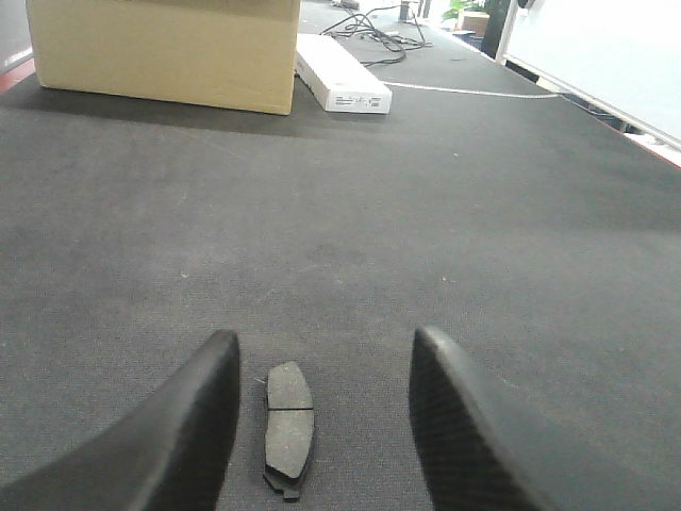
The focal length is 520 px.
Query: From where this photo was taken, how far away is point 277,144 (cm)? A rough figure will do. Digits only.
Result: 87
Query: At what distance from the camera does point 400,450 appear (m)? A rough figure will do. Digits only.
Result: 0.38
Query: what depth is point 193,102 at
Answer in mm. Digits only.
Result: 989
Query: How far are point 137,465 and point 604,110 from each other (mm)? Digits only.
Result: 1465
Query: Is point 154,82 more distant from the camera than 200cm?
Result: No
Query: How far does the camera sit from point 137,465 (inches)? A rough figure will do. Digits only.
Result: 3
